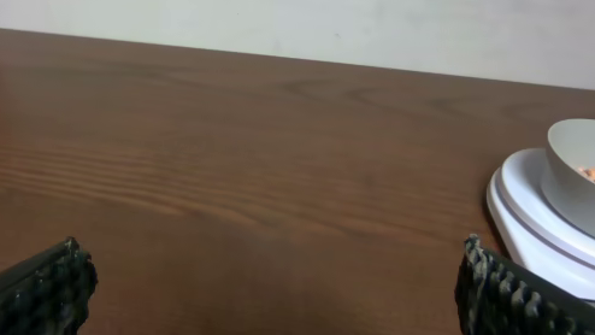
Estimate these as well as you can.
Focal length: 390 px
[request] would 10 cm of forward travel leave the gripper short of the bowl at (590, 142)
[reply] Yes
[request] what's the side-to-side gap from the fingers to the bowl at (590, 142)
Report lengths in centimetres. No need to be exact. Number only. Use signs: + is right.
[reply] +26
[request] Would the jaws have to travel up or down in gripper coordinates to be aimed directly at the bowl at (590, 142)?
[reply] down
